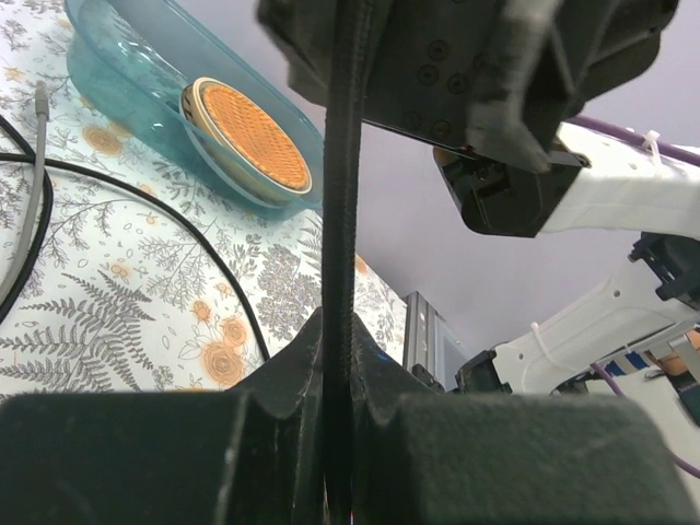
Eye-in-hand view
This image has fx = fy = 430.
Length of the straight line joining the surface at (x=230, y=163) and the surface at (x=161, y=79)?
Roughly 20.1 cm.
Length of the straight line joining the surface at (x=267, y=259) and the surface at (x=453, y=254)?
Roughly 37.8 cm.
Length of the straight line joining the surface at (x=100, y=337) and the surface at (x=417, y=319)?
Roughly 54.5 cm.
